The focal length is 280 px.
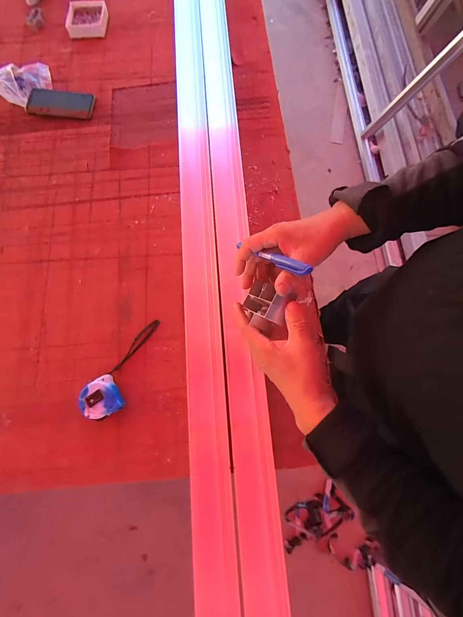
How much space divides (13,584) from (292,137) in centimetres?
229.2

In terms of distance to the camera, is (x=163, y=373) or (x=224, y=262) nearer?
(x=163, y=373)

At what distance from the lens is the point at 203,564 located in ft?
1.613

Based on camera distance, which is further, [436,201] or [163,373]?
[163,373]

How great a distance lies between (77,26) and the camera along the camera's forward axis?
0.731 metres

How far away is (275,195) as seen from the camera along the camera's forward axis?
0.643 m

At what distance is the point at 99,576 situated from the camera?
109.6 cm

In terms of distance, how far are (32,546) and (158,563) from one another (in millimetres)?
506

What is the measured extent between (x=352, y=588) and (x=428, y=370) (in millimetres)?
1245

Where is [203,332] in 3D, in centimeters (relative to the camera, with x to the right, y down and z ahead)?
(-5.9, 4.6, 58.7)

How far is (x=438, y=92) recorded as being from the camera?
1.478m

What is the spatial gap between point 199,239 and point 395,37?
203.9 centimetres

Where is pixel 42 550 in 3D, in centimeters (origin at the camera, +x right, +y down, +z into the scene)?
(-73.1, 92.5, 114.0)

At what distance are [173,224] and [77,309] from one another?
274 millimetres

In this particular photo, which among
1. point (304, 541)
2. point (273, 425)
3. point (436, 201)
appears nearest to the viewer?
point (436, 201)

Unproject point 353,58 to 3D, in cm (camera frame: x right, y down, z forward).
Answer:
(71.2, -147.4, 159.7)

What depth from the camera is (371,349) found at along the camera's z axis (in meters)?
0.379

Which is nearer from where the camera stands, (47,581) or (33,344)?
(33,344)

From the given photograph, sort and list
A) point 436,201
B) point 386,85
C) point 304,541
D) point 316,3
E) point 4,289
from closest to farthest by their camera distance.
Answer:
point 436,201
point 4,289
point 304,541
point 386,85
point 316,3

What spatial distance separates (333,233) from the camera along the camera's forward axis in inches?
13.38

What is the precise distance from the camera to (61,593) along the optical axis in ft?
3.623

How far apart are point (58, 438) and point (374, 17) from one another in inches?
102.52

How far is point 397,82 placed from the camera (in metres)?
1.559
